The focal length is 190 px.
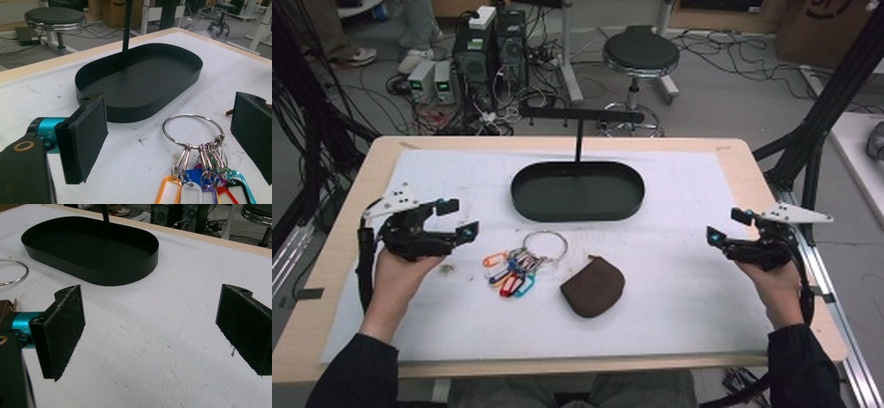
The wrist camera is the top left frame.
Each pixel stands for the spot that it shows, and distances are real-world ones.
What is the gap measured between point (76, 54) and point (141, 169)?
0.338 metres

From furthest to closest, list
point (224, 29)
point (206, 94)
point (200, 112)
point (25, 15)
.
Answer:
1. point (224, 29)
2. point (25, 15)
3. point (206, 94)
4. point (200, 112)

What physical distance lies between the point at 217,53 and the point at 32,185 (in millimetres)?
584

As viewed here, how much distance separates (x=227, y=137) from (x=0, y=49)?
2091 millimetres

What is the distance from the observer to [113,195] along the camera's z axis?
19.2 cm

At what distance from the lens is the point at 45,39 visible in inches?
75.02

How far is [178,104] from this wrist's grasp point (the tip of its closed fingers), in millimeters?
215

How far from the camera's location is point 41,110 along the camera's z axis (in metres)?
0.283

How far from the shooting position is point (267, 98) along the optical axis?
1.192 feet

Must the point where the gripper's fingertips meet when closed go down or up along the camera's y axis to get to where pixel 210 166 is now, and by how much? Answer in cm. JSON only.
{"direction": "down", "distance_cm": 6.7}

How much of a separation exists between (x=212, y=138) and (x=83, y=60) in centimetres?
31.8

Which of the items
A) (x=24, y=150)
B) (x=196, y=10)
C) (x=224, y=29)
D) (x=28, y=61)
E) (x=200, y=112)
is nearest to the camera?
(x=24, y=150)

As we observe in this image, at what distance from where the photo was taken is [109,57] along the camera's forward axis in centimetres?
37.8

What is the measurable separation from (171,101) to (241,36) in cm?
331.1

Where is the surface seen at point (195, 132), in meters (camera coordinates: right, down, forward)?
(0.091, 0.046, 0.271)

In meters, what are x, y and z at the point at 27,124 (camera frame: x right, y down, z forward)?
(-0.144, 0.030, 0.260)

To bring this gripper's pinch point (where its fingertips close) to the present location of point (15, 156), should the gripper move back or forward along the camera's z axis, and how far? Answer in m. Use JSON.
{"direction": "back", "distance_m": 0.050}

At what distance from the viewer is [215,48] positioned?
565mm

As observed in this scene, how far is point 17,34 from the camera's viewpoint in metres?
1.977

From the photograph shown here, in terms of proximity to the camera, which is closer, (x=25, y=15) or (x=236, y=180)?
(x=236, y=180)

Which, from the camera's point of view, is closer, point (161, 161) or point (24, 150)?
point (24, 150)

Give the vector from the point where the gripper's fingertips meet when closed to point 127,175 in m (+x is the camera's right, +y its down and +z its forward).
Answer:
(-0.030, 0.076, 0.098)

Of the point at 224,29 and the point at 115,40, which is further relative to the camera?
the point at 224,29

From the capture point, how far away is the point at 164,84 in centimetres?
36.7

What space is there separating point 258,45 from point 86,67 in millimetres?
3207

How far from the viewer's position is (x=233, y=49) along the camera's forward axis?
24.36 inches

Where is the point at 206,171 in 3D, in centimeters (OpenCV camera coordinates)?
(8.1, 7.9, 20.3)
